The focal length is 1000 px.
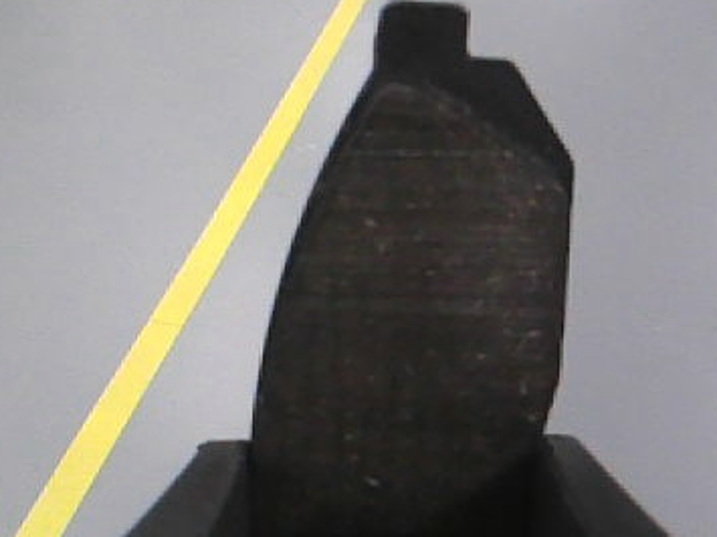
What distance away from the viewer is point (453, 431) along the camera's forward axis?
4.87 inches

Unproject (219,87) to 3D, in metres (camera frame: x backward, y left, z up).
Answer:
(-2.032, 0.282, 0.367)

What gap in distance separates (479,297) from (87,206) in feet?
5.581

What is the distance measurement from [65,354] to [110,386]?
10.0cm

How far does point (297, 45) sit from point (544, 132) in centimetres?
209.8

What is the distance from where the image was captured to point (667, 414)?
138.6 centimetres

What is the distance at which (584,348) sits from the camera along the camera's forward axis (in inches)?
58.35

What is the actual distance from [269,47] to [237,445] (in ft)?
6.856

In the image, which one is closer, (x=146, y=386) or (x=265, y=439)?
(x=265, y=439)

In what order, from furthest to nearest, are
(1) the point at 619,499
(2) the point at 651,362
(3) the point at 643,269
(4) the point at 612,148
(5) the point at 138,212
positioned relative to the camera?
(4) the point at 612,148, (5) the point at 138,212, (3) the point at 643,269, (2) the point at 651,362, (1) the point at 619,499

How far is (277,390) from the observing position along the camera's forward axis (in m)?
0.124

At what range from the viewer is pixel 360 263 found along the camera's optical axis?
0.397 feet

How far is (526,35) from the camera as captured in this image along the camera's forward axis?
218.4 centimetres

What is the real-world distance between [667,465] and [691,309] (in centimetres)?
31.5

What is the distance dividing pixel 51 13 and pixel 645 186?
1.371 m

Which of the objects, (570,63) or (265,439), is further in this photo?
(570,63)

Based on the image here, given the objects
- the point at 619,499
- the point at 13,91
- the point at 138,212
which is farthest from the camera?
the point at 13,91

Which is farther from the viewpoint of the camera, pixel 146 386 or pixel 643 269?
pixel 643 269

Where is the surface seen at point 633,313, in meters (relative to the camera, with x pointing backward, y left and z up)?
(-1.536, -0.425, -0.071)

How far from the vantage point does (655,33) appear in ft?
7.182

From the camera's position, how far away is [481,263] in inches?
4.74

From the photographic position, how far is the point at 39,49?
7.065 feet

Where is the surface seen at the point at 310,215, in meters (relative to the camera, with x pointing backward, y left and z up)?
(-0.121, 0.006, 0.006)
